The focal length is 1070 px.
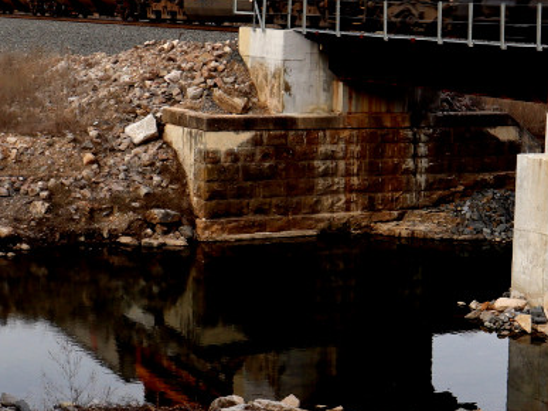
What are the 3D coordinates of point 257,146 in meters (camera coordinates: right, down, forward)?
(-0.45, -1.63, 29.70)

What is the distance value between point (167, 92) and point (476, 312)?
45.2ft

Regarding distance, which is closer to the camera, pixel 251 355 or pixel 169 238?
pixel 251 355

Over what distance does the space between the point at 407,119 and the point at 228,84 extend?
5.42 metres

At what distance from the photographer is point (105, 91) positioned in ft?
110

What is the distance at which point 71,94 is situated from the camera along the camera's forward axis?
112 ft

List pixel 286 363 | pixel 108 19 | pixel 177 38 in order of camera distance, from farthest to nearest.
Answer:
pixel 108 19, pixel 177 38, pixel 286 363

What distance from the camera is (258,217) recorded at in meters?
29.8

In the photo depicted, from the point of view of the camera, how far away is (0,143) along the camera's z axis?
3105 cm

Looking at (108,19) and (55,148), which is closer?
(55,148)

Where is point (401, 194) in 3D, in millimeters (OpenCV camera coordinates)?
(3707, -309, 30958)

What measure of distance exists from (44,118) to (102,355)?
44.5 ft

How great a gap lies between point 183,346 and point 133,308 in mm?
2853

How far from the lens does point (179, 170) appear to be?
3072cm

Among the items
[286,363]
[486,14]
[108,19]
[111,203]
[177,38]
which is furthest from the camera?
[108,19]

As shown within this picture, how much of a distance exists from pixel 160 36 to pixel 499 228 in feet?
44.2

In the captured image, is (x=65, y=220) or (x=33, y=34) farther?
(x=33, y=34)

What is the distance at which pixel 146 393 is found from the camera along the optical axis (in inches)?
724

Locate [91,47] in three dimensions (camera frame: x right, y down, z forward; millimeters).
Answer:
(-6076, -5322, 36587)

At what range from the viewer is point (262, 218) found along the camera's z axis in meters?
29.8

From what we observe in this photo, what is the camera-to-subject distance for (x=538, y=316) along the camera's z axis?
69.0 feet

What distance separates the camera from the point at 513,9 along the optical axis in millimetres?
23550

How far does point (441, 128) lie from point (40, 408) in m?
17.7
